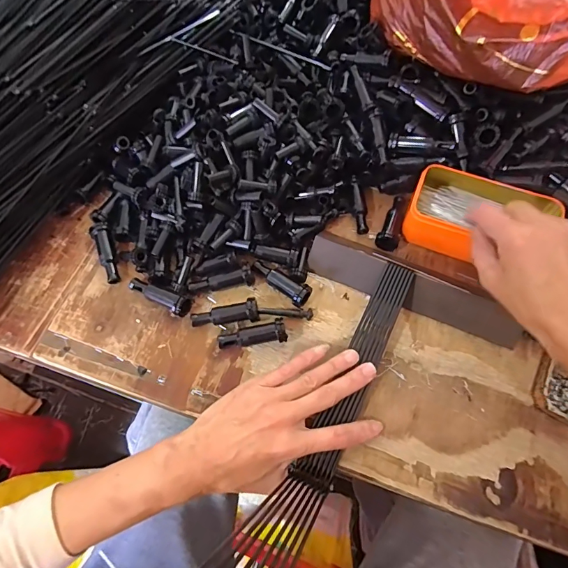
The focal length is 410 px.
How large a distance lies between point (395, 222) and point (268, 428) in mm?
252

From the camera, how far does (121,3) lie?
1.458 feet

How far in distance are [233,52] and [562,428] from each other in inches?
21.02

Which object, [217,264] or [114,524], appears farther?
[217,264]

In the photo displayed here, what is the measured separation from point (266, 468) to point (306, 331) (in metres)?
0.132

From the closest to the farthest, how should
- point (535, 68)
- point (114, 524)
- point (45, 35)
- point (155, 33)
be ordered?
point (114, 524) < point (535, 68) < point (45, 35) < point (155, 33)

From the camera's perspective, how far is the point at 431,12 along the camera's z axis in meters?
0.394

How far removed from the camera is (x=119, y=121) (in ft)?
1.457

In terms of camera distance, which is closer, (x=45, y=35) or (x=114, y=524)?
(x=114, y=524)

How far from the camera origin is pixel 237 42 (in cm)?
49.7

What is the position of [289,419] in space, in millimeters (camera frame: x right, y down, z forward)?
(5, 112, 337)

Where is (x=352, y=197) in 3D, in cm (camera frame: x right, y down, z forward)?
(7.6, -9.6, 45.4)

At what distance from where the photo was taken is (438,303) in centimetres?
40.5

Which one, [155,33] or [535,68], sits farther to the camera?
[155,33]

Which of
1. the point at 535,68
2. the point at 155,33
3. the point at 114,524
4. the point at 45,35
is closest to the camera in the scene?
the point at 114,524

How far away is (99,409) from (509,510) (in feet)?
3.274

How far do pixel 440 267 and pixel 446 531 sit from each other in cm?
26.1

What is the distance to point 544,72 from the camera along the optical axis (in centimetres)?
37.3

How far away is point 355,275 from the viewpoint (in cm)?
42.7

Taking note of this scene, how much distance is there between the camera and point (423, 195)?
1.496 feet

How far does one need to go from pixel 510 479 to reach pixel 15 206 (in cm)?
52.0

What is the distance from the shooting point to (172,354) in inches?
15.64

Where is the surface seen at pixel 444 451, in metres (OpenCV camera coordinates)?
(0.143, 0.149, 0.362)
